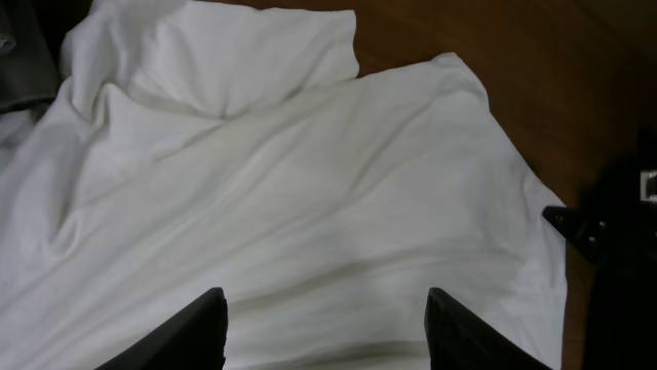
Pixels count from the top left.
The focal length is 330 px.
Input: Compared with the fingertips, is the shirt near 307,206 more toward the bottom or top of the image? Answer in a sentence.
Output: The shirt near 307,206 is nearer the top of the image than the fingertips.
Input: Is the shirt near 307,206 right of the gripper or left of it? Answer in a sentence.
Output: To center on the shirt near 307,206, the arm must translate left.
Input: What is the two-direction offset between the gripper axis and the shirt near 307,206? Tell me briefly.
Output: It's 20mm left and 78mm down in the gripper's frame.
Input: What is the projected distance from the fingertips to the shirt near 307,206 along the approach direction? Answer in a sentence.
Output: Projected onto the approach axis, the distance from the fingertips to the shirt near 307,206 comes to 193mm.
